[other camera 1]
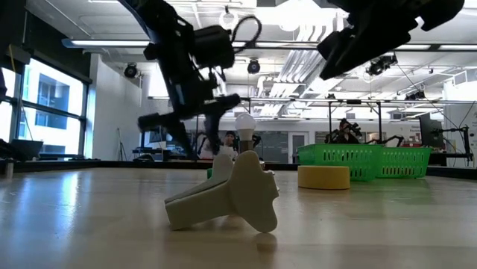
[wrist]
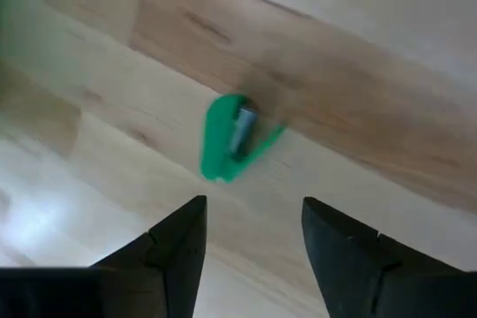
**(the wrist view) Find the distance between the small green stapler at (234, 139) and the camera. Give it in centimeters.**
12.3 cm

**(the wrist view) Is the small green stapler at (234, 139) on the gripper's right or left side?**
Left

